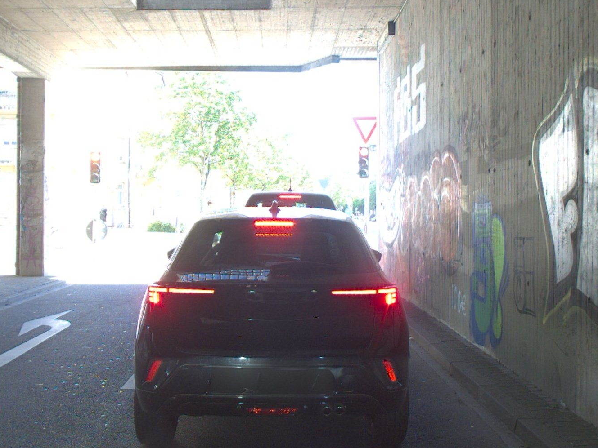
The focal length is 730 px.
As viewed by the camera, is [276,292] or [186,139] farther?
[186,139]

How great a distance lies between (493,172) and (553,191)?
1.60 m

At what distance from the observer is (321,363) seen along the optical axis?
4.28 metres

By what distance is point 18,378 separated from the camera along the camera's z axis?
6688 millimetres

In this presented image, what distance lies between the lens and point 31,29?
44.8 ft

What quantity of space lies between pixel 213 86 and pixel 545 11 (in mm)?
49700

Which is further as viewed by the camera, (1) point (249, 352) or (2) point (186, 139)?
(2) point (186, 139)

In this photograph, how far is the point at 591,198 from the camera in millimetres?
5135

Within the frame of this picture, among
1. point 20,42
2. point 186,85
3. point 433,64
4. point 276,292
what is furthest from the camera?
point 186,85

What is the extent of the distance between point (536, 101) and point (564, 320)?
5.98 feet

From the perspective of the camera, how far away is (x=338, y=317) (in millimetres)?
4310

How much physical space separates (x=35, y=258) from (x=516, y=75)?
11.7m

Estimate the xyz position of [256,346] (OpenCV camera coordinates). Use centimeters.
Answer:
(-25, 68, 424)

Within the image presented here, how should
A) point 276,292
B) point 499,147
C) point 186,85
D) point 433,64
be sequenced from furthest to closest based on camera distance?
point 186,85 → point 433,64 → point 499,147 → point 276,292

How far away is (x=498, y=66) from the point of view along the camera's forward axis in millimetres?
7360

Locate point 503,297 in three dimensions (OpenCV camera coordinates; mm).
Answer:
(2013, 692, 7137)

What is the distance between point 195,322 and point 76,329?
5.34 m

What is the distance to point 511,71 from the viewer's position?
687 cm

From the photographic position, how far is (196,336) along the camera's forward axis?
170 inches

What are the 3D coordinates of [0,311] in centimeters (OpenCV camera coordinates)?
(-439, 123, 1077)

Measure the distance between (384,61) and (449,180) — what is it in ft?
21.1

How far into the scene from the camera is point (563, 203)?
18.6ft
